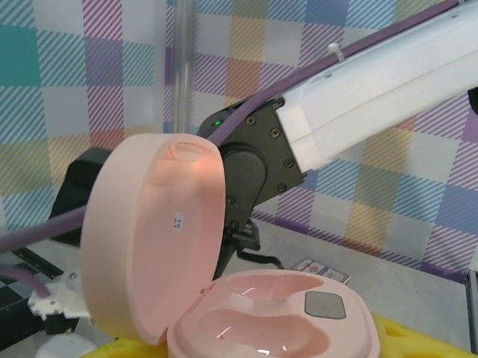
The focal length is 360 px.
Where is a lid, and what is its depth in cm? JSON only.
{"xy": [146, 237], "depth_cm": 6.3}
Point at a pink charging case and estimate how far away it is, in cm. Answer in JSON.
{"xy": [274, 335], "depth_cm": 6.4}
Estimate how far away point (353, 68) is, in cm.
23.0
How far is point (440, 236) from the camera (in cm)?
74.0
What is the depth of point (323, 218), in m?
0.84
